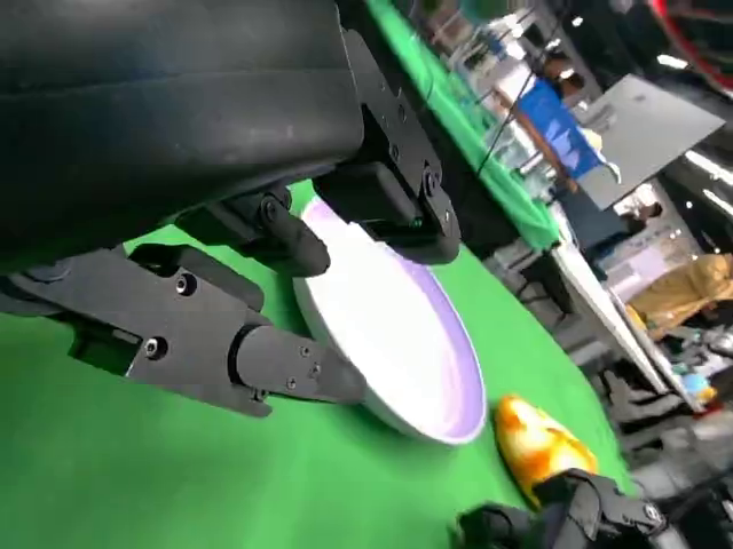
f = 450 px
Q1. The surface at 73,470 — depth? Answer in a sentence.
A1. It's roughly 139 millimetres from the lens.

Q2. Which has the larger depth value, the surface at 285,311 or the surface at 621,127? Answer in a sentence.
A2. The more distant is the surface at 621,127.

Q3. Say which is more distant from the camera: the surface at 255,136 or the surface at 61,452. Answer in a sentence.
A3. The farther one is the surface at 61,452.

Q4. As seen in the photo, which lies farther from the camera: the surface at 570,221 or the surface at 14,347? Answer in a sentence.
A4. My answer is the surface at 570,221.

Q5. How far is the surface at 73,470 to the surface at 285,311? Tell me briefly.
A5. About 139 millimetres.

